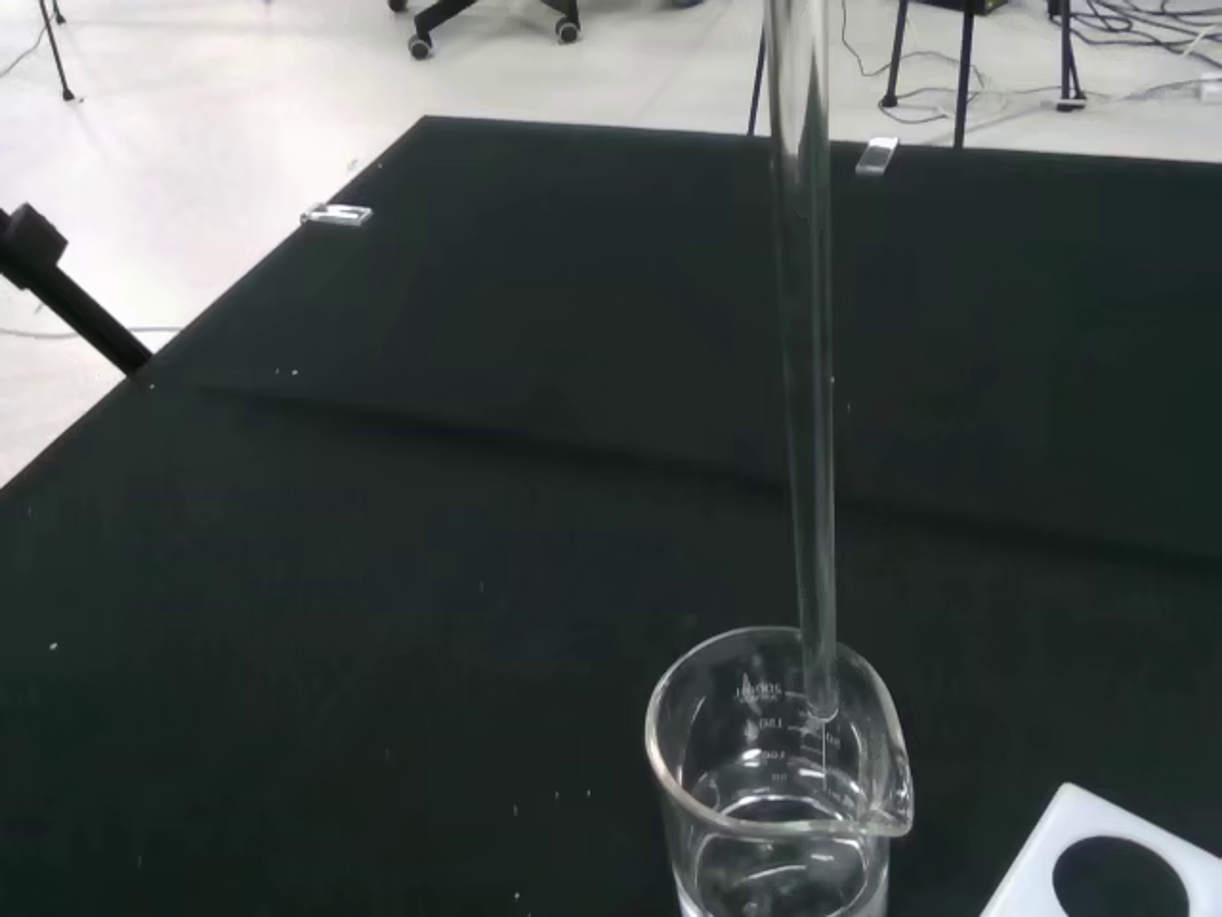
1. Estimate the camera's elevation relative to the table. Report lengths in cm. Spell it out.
thirty-six centimetres
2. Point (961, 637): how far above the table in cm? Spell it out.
zero centimetres
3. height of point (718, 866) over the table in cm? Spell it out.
six centimetres
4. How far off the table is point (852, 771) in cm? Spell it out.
five centimetres
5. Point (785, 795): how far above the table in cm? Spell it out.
three centimetres
